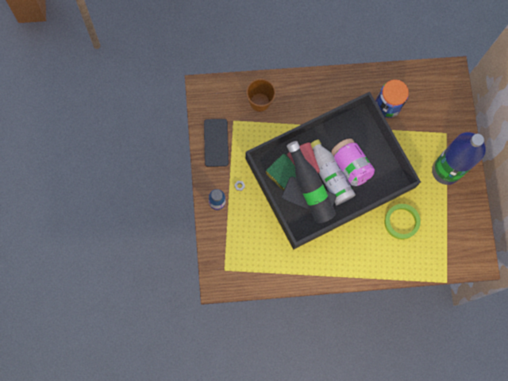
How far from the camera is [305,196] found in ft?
7.516

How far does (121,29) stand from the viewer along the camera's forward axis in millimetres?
3313

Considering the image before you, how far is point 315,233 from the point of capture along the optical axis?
7.583 ft

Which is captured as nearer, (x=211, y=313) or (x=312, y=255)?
(x=312, y=255)

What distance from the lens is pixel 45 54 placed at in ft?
10.755

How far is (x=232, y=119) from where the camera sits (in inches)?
96.78

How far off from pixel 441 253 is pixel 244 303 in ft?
3.049

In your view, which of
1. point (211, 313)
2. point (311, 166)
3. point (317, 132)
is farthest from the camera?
point (211, 313)

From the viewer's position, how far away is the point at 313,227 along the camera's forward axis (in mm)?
2389

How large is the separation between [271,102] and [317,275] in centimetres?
52.4

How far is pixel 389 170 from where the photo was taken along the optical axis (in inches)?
95.87

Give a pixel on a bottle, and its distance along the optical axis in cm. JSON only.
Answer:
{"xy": [217, 199], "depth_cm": 230.4}

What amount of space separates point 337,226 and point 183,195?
94.6 cm

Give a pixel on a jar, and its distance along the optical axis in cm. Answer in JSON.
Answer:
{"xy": [392, 98], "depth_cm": 236.2}

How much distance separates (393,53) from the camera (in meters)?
3.330

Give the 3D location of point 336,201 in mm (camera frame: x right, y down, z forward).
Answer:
(231, 30, 2366)

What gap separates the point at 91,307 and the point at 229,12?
1270mm

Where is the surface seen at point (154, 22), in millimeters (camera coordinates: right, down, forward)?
(-394, -663, 3325)

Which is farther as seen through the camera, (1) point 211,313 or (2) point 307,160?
(1) point 211,313
